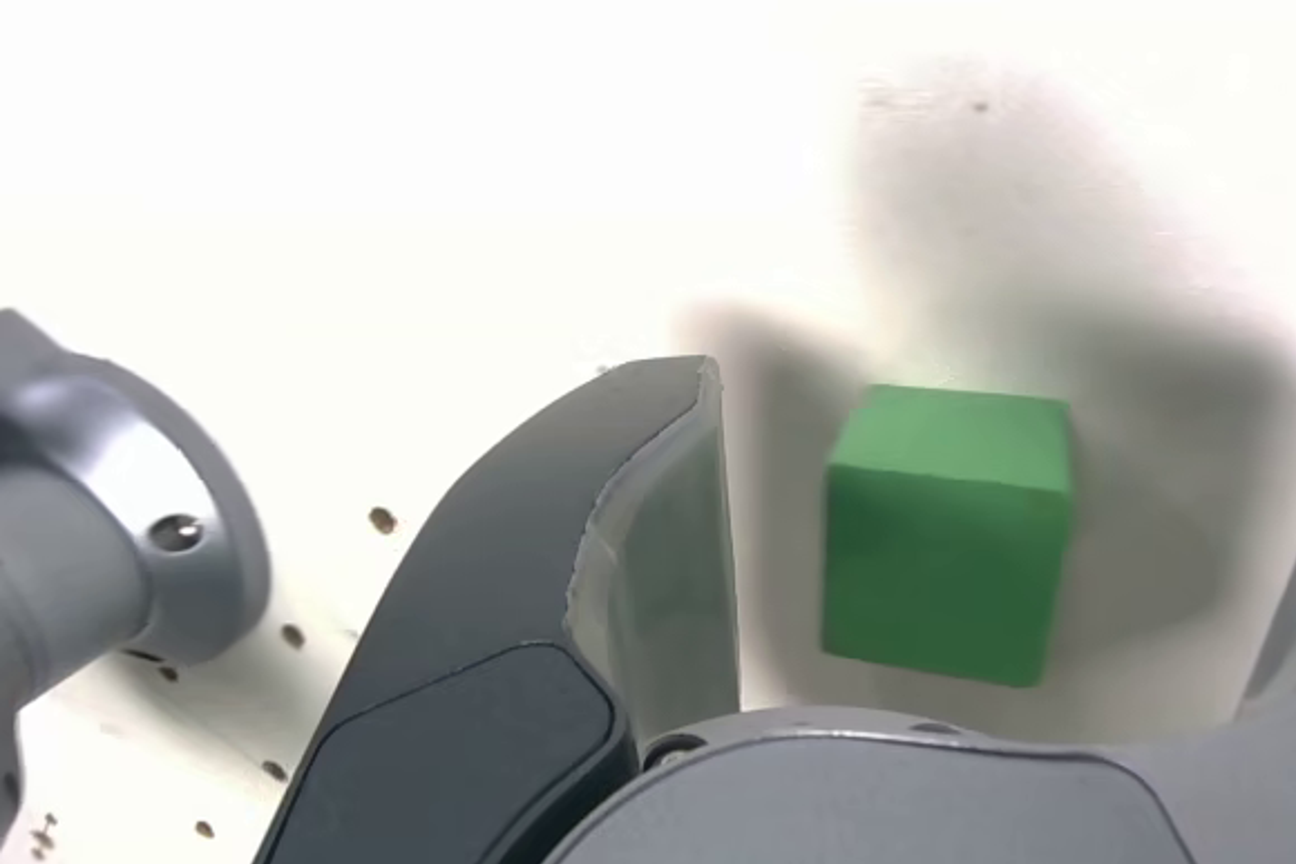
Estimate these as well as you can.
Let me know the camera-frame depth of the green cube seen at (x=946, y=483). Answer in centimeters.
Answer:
Roughly 14.3cm.
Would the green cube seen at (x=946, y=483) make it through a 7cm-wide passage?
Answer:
Yes.
